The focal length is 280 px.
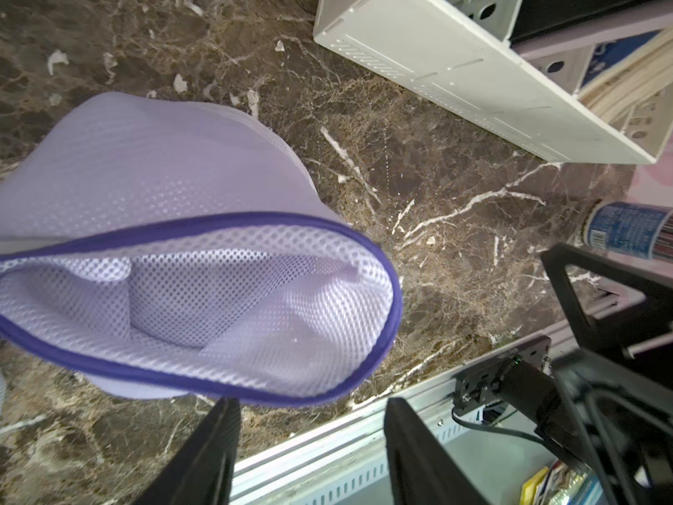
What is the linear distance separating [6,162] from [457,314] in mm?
424

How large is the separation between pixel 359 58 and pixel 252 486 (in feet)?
1.282

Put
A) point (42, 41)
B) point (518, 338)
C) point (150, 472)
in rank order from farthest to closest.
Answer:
point (518, 338) → point (150, 472) → point (42, 41)

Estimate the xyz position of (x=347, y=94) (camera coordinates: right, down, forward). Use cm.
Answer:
(0.7, -11.6, 22.3)

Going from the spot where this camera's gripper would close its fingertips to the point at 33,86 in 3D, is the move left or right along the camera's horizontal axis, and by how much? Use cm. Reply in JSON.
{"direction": "left", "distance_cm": 15.5}

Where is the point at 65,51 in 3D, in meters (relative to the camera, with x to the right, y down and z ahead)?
(-0.148, -0.102, 0.140)

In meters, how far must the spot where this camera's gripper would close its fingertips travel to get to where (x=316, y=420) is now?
0.248

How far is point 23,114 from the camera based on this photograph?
0.139m

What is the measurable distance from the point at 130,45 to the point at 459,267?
0.350 metres

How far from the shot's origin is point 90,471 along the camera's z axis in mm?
209

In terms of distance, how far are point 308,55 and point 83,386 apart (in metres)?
0.277

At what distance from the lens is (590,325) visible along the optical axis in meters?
0.200

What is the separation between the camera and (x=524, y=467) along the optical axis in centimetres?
61.9

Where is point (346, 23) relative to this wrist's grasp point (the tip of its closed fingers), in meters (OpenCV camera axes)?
(0.014, -0.180, 0.076)

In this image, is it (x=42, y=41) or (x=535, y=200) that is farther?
(x=535, y=200)

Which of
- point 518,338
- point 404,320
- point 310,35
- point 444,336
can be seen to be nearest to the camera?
point 310,35

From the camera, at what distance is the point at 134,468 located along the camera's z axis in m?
0.226

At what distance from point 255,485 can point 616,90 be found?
443 mm

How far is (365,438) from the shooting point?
0.357 metres

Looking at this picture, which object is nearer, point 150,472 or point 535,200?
point 150,472

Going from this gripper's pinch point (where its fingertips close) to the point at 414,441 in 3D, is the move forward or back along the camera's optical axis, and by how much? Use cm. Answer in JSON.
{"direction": "back", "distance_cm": 2.1}

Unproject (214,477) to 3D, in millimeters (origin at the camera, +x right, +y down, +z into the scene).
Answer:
(-32, 55, 72)

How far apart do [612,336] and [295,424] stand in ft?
0.887

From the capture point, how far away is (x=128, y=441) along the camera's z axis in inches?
8.54

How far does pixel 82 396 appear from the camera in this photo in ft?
0.628

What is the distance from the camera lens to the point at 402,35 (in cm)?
17.2

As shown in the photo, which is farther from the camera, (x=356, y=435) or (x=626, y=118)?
(x=356, y=435)
